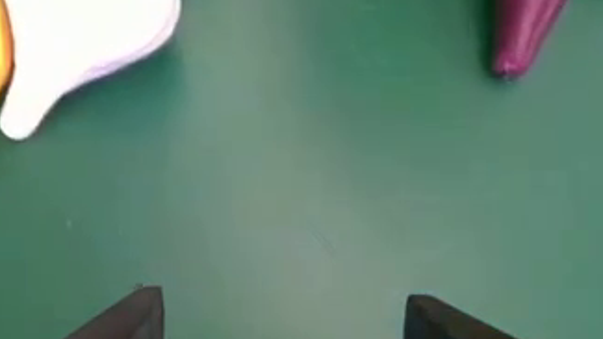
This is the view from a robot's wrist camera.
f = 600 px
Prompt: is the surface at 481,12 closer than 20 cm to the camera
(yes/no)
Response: no

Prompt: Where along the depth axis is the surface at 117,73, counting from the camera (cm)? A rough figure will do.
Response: 22 cm

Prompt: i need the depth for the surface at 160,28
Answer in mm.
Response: 191 mm

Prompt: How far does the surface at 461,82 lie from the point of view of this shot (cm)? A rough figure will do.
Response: 23 cm

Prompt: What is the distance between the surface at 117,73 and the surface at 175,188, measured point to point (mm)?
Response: 50 mm

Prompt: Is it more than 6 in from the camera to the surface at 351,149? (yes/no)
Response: yes

